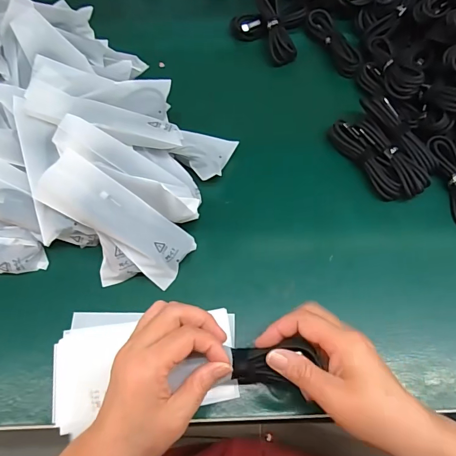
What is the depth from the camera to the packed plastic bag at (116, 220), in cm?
37.3
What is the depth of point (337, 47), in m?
0.503
